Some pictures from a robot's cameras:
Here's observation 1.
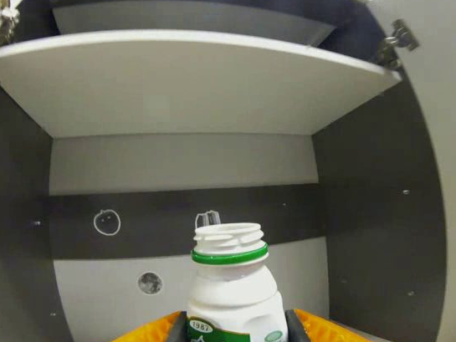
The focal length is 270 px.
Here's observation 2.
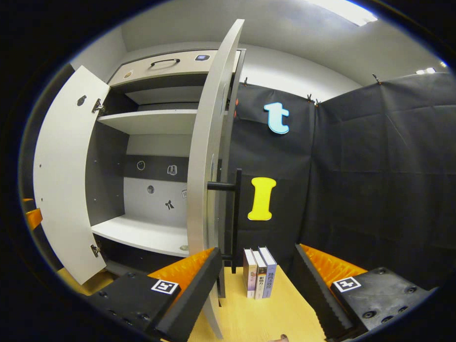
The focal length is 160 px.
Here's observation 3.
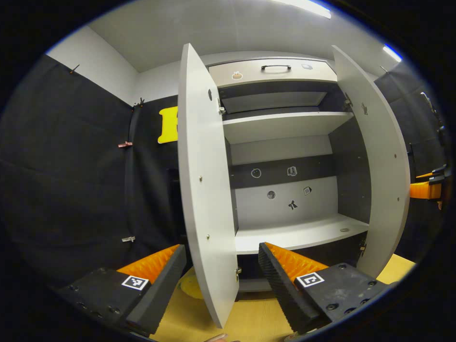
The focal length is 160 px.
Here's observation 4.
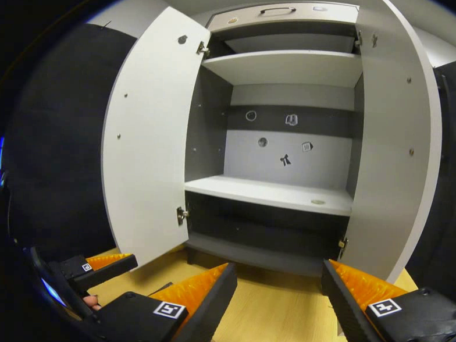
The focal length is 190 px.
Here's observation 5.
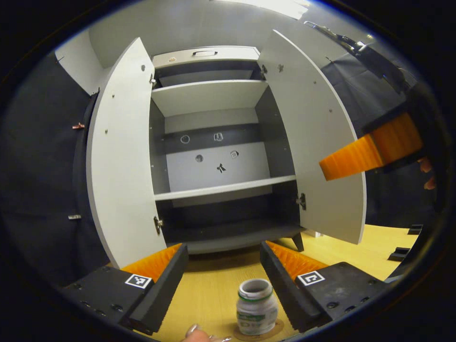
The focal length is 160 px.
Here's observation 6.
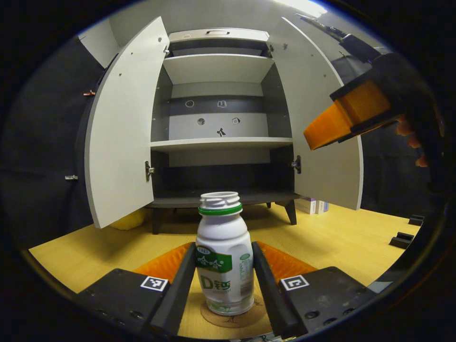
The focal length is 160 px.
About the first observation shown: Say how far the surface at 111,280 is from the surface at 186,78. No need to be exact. 364 millimeters
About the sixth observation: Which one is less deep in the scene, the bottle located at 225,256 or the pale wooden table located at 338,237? the bottle
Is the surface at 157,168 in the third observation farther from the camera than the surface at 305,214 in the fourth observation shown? yes
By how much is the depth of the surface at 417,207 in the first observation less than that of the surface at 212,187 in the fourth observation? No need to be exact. 245 millimeters
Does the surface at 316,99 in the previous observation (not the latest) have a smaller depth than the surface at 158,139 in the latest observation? yes
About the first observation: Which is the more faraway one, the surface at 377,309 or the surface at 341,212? the surface at 341,212
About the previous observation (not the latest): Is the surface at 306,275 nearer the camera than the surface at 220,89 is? yes
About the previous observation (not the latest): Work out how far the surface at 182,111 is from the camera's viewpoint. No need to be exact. 702 millimeters
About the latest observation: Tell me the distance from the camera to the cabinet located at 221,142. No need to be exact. 453 millimeters
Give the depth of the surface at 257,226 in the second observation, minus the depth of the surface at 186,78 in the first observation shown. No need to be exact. 716 millimeters
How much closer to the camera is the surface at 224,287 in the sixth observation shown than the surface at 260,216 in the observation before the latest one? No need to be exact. 590 millimeters
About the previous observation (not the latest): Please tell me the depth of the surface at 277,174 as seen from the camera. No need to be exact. 652 millimeters
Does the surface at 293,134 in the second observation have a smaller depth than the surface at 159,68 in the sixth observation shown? no
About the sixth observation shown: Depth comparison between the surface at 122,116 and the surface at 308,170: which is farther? the surface at 308,170
